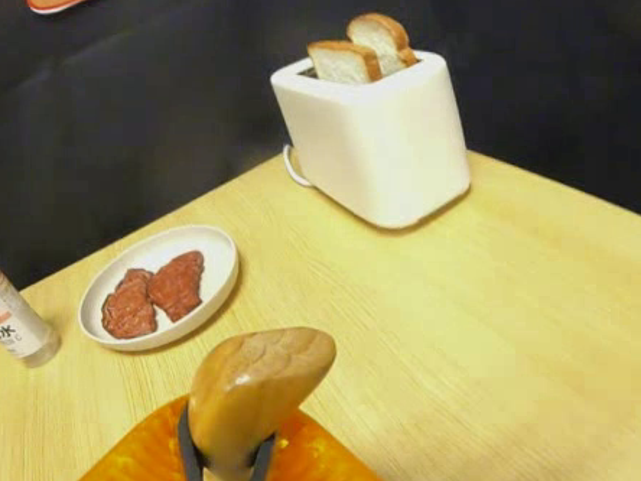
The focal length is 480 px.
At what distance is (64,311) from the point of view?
1.791 feet

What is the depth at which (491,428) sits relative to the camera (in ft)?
0.859

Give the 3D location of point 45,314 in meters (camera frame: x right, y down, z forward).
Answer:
(-0.372, 0.127, 0.551)

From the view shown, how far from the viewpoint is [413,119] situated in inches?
15.10

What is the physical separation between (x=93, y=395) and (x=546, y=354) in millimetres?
405

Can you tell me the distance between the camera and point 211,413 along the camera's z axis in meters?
0.106

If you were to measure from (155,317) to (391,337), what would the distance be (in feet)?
0.839

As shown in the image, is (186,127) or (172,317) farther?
(186,127)

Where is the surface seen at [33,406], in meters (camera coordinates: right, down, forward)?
(-0.293, 0.217, 0.399)

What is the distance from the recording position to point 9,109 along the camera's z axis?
52.2cm

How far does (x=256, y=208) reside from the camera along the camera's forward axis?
607 millimetres

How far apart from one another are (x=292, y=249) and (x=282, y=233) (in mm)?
43

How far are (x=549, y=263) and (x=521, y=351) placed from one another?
0.322 feet

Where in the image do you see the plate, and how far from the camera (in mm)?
(158, 306), 479 mm

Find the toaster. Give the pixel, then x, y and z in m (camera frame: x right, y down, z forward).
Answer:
(374,137), at (0.049, -0.098, 0.389)

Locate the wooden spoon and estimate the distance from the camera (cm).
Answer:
(256, 374), 10.6 cm

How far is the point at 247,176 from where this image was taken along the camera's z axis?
0.700 m

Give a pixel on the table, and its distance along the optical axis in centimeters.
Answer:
(519,354), 30.2 centimeters

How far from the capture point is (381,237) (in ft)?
1.542

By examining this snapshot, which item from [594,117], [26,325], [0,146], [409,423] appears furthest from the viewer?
[594,117]
